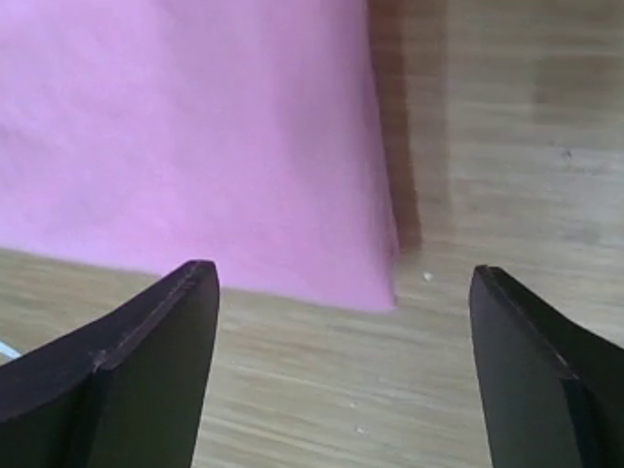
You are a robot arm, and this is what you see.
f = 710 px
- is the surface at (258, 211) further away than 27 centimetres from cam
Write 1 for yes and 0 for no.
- 0
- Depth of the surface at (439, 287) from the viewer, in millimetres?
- About 215 millimetres.
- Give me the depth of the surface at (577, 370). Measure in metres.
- Roughly 0.086 metres.
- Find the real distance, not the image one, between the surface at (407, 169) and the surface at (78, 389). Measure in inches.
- That's roughly 5.2 inches.
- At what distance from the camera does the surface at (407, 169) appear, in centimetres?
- Close to 19.8 centimetres.
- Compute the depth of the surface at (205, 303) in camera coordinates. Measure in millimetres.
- Close to 140 millimetres.
